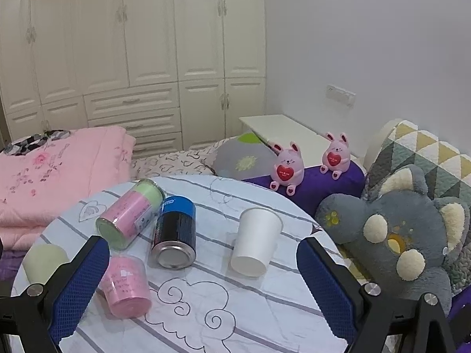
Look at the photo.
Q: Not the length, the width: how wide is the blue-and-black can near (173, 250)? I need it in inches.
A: 2.4 inches
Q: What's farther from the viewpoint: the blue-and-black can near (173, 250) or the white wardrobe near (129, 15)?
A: the white wardrobe
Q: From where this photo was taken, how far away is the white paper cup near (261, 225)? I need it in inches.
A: 13.4 inches
